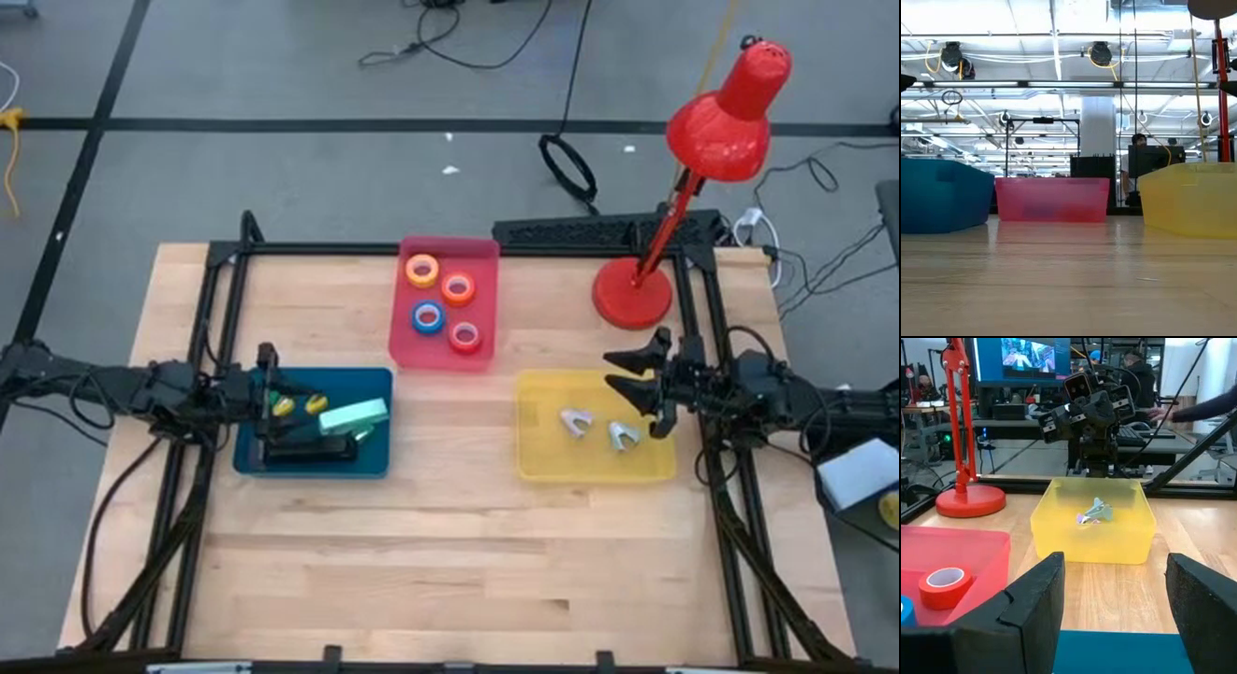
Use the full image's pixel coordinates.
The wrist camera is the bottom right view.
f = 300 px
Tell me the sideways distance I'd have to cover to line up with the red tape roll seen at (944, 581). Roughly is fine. 19 centimeters to the left
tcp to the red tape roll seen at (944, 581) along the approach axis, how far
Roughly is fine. approximately 22 centimeters
